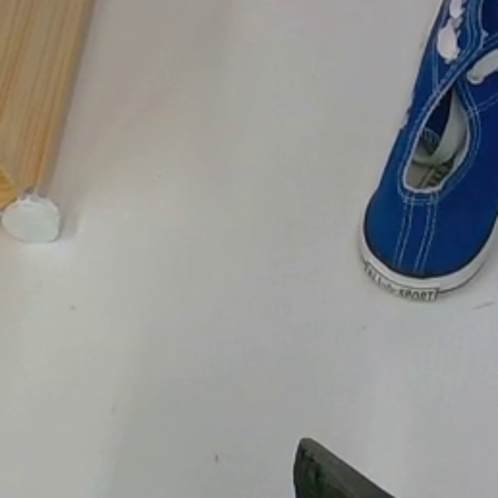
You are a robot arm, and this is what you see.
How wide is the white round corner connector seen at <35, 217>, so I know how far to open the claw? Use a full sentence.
The true width of the white round corner connector seen at <35, 217> is 3.7 cm.
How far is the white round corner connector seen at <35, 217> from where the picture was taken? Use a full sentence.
The white round corner connector seen at <35, 217> has a depth from the camera of 46.1 cm.
